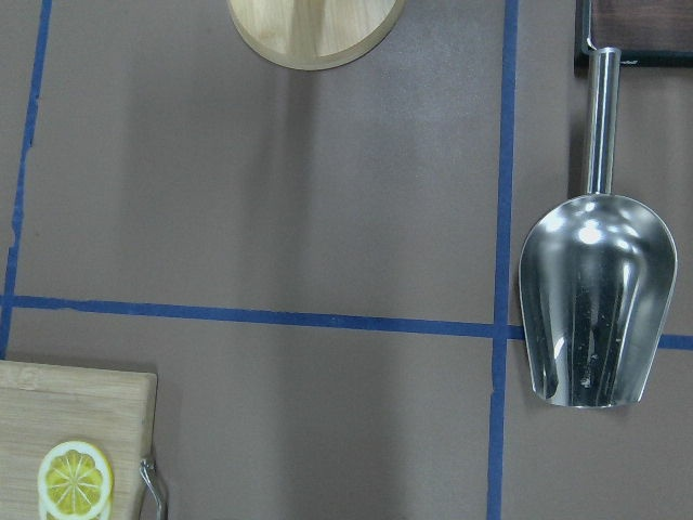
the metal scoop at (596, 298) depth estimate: 321 millimetres
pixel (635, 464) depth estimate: 345 millimetres
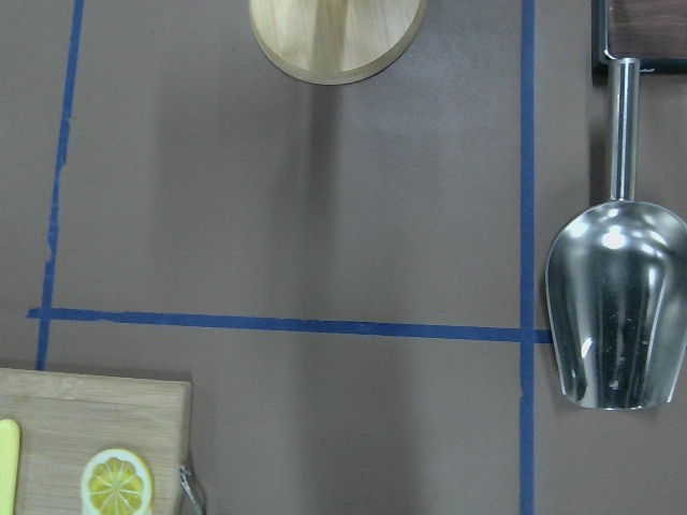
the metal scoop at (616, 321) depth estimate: 326 millimetres
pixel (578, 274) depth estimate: 331 millimetres
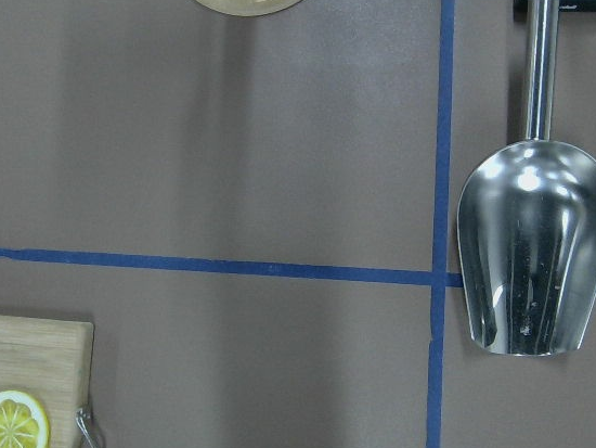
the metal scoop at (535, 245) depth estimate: 321 millimetres
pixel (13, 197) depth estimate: 404 millimetres
